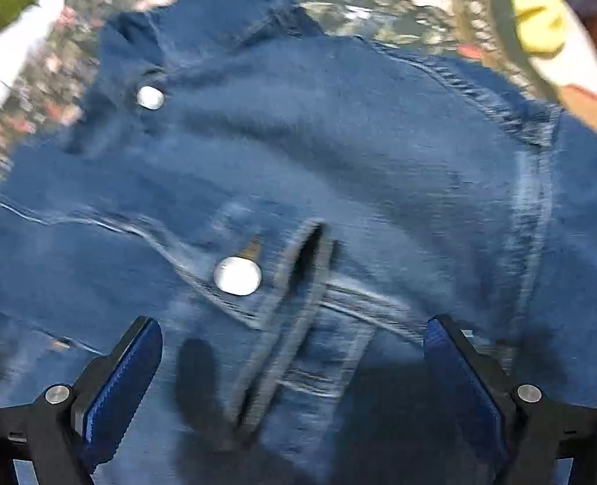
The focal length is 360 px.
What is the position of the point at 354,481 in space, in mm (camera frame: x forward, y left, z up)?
(116, -22, -94)

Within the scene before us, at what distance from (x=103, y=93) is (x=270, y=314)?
10.02 inches

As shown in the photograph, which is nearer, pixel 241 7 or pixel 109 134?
pixel 241 7

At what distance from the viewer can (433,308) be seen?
13.9cm

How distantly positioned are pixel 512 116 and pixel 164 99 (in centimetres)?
23.4

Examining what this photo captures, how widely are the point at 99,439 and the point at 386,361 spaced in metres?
0.108

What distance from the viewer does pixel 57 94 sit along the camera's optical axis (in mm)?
359

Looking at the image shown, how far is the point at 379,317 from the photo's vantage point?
0.468 feet

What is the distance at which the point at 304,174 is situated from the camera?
0.583 ft

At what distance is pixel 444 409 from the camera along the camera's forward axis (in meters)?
0.122

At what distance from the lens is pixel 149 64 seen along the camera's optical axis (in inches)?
9.62

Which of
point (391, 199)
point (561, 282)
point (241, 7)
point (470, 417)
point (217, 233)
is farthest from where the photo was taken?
point (241, 7)

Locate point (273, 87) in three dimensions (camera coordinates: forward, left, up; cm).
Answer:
(18.9, 1.4, 8.7)

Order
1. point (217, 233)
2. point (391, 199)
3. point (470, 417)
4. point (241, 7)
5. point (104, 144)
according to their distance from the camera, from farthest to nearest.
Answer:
1. point (104, 144)
2. point (241, 7)
3. point (217, 233)
4. point (391, 199)
5. point (470, 417)

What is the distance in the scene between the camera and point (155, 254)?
0.187 m

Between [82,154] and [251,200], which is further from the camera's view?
[82,154]

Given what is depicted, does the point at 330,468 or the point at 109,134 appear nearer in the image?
the point at 330,468

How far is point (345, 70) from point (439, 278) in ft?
0.375

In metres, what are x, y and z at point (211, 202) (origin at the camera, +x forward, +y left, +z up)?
(0.190, 0.047, 0.021)

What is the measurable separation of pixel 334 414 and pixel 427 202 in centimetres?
9.4

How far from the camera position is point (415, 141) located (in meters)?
0.148

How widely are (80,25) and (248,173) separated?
493 mm

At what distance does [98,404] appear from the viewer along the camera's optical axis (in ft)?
0.217
